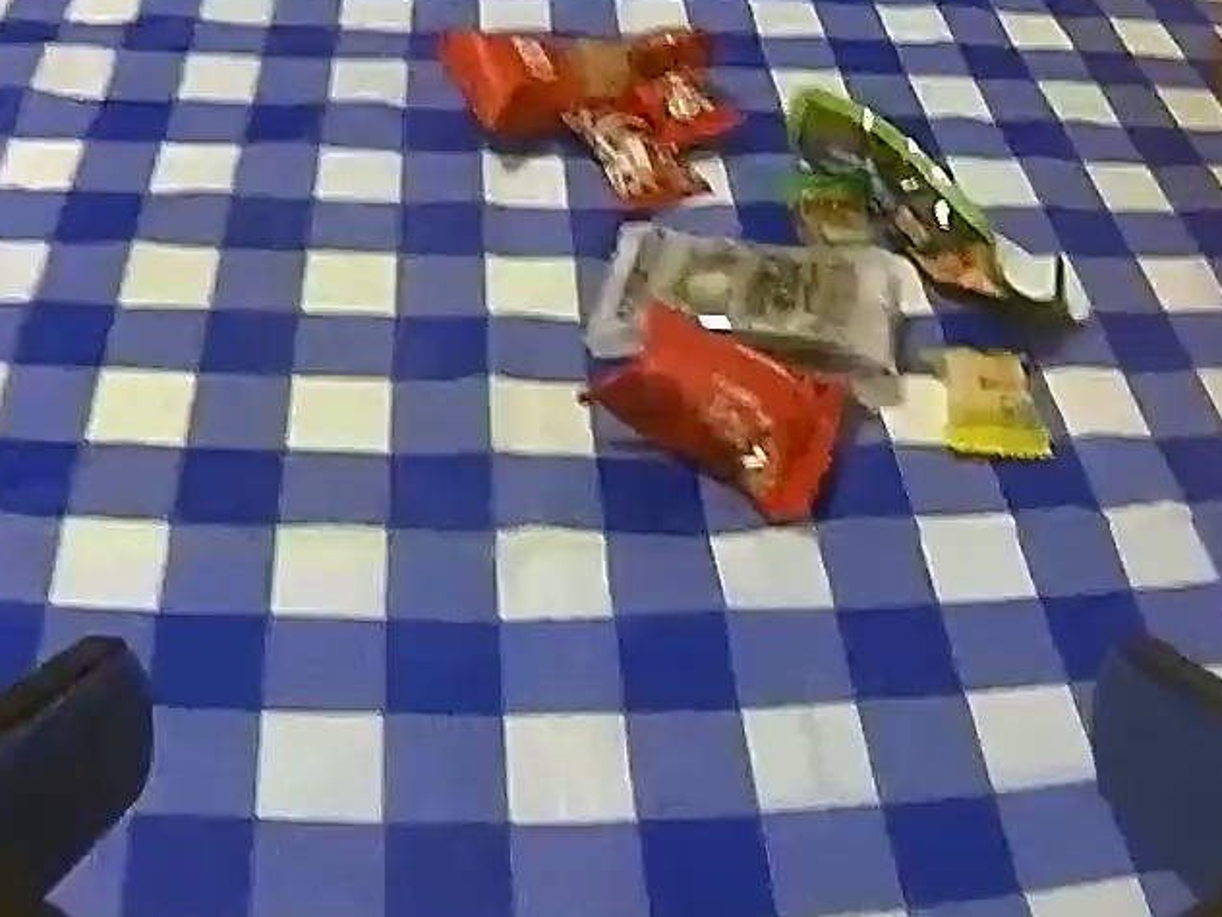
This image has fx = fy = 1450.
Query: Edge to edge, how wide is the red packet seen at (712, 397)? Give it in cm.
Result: 3.3
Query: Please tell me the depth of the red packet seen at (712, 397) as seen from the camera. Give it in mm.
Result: 363
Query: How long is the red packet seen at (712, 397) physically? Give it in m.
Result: 0.058
